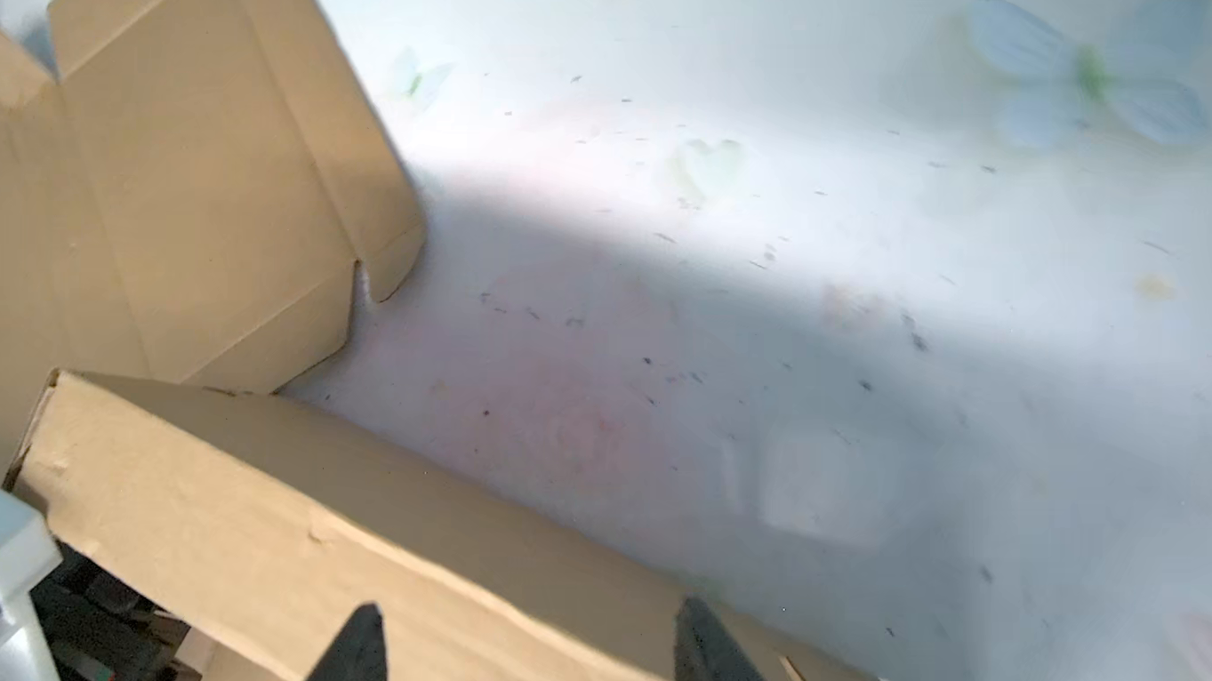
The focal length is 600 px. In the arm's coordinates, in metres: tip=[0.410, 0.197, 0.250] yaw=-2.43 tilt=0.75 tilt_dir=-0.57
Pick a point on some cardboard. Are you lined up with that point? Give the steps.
Cardboard: at (137, 214)
Going straight down, the gripper lands at: (634, 505)
Gap right in the picture ≈ -0.343 m
Gap up in the picture ≈ 0.182 m
Picture right, in the arm's axes = (cos(yaw), sin(yaw)) = (cos(-2.43), sin(-2.43)) = (-0.757, -0.653)
Picture up, in the arm's axes = (-sin(yaw), cos(yaw)) = (0.653, -0.757)
Move = gap right × picture right + gap up × picture up = -0.343 × (-0.757, -0.653) + 0.182 × (0.653, -0.757) = (0.378, 0.086) m
New position = tip + move = (0.410, 0.197) + (0.378, 0.086) = (0.788, 0.283) m
Distance to move = √(0.378² + 0.086²) = 0.388 m
Lined up (within 0.02 m)? 0.388 ≥ 0.02, so no
